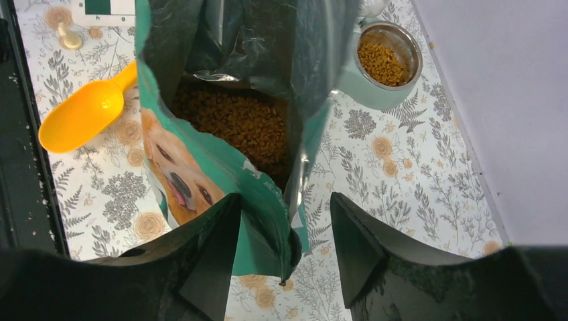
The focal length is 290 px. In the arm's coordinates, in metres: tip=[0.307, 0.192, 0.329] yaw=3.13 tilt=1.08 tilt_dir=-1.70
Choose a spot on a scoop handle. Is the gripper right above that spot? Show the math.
Scoop handle: at (124, 79)
Where the gripper would land: (243, 214)
Offset right in the picture ≈ -0.180 m
Offset up in the picture ≈ 0.193 m
Picture right, in the arm's axes = (cos(yaw), sin(yaw)) = (cos(3.13), sin(3.13)) = (-1.000, 0.012)
Picture up, in the arm's axes = (-sin(yaw), cos(yaw)) = (-0.012, -1.000)
Move = offset right × picture right + offset up × picture up = -0.180 × (-1.000, 0.012) + 0.193 × (-0.012, -1.000) = (0.178, -0.195) m
Goal = tip + move = (0.307, 0.192) + (0.178, -0.195) = (0.485, -0.003) m
Distance to move = √(0.178² + (-0.195)²) = 0.264 m
Lined up (within 0.02 m)? 0.264 ≥ 0.02, so no
